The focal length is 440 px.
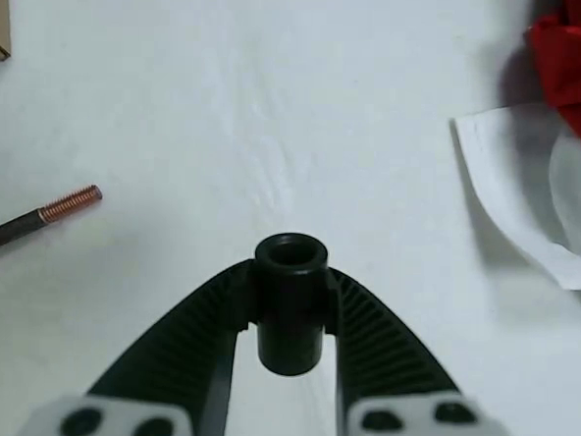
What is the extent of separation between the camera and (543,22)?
234 millimetres

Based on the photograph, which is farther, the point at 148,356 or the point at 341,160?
the point at 341,160

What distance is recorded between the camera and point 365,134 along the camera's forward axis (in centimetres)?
24.5

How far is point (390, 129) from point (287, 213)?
7.5cm

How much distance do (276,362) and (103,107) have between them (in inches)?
6.93

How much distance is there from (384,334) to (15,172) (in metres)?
0.220

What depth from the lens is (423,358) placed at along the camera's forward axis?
0.091 metres

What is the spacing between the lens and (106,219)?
0.236 metres

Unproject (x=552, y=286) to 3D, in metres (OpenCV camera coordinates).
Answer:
(0.144, 0.038, 0.240)

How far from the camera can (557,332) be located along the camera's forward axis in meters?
0.238

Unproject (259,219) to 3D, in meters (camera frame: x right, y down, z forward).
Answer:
(-0.017, 0.001, 0.239)

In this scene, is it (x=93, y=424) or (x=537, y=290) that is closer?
(x=93, y=424)

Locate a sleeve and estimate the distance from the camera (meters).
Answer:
[290, 317], 0.126 meters

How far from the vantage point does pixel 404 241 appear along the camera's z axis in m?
0.240

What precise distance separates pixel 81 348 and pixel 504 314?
222 millimetres

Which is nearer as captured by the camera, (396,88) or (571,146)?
(571,146)

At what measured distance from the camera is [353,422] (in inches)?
2.83

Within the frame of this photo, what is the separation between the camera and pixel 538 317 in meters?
0.239
